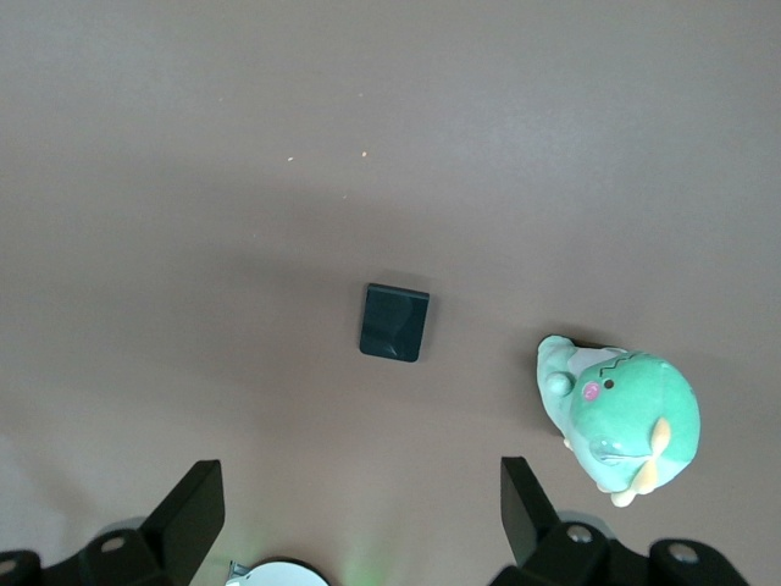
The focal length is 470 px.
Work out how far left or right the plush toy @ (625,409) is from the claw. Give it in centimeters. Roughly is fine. right by 20 cm
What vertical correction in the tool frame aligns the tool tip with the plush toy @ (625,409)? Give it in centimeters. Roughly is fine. down by 6 cm
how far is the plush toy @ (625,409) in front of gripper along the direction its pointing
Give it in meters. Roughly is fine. around 0.21 m
